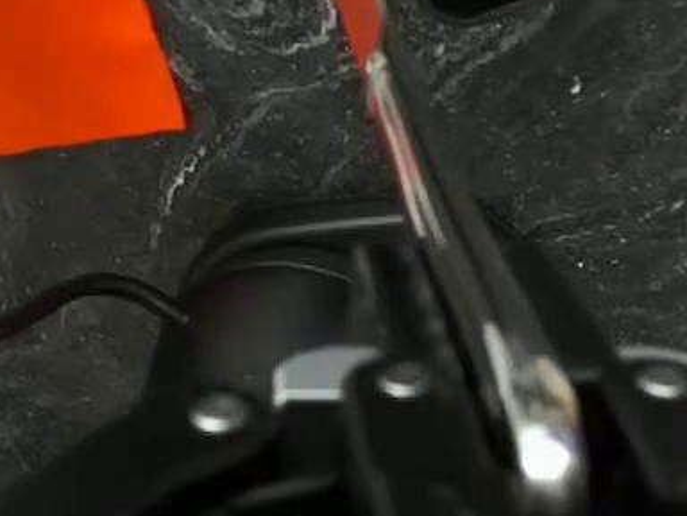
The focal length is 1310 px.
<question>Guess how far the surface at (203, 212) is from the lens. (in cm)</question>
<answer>62.0</answer>
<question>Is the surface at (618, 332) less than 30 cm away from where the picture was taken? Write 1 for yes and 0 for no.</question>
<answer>0</answer>
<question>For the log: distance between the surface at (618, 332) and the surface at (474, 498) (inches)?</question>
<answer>19.4</answer>
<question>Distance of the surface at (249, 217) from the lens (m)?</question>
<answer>0.598</answer>
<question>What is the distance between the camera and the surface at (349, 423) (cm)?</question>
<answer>12.0</answer>
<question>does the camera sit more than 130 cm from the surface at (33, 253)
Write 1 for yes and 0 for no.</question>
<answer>0</answer>
